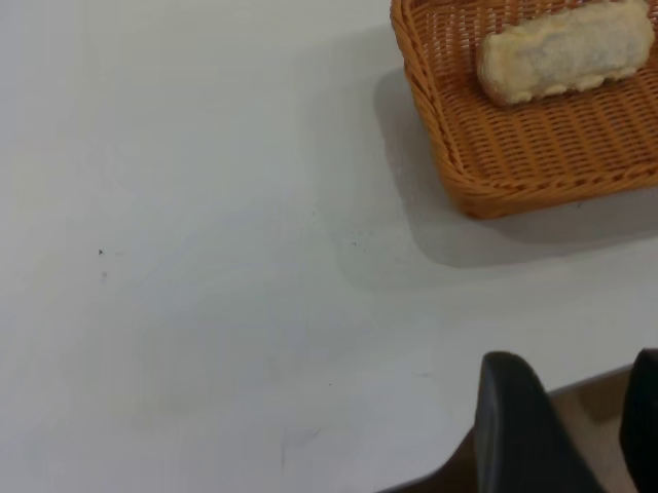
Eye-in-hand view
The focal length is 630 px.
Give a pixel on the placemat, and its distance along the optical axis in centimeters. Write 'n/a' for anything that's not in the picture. n/a
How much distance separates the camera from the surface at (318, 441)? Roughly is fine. 42cm.
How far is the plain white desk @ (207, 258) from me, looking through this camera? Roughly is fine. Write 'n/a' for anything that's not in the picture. 48cm.
